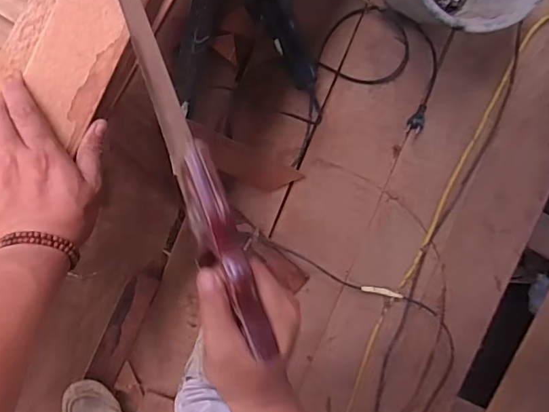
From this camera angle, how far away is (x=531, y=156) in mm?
1125

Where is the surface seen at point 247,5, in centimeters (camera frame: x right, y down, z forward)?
(-5.2, -38.1, 86.7)

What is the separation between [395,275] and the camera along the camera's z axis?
1122mm

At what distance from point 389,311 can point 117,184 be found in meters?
0.66

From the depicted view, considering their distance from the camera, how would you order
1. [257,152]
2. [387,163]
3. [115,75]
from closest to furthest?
[115,75] < [257,152] < [387,163]

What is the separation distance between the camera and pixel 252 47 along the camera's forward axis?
0.89 m

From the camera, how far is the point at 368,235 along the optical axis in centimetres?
107.8

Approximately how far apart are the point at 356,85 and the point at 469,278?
0.51 metres

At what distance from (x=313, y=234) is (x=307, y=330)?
0.734 feet

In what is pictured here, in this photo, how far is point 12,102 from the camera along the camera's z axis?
13.70 inches

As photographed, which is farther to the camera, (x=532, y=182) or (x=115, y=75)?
(x=532, y=182)

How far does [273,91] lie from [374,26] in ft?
0.84

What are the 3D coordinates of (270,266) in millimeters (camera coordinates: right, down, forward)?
(-13, 125, 1033)

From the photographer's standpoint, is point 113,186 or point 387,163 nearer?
point 113,186

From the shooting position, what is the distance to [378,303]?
3.684 feet

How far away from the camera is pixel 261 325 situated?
349 mm

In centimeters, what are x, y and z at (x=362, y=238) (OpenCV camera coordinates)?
(18.7, 6.7, 107.8)

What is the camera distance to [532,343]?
128.2 centimetres

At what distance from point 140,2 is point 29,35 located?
4.13 inches

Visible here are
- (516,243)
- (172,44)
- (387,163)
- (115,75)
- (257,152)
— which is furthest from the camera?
(516,243)

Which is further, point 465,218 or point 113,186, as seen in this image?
point 465,218

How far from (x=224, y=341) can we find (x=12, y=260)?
0.16m

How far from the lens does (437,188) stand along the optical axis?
1.10 metres
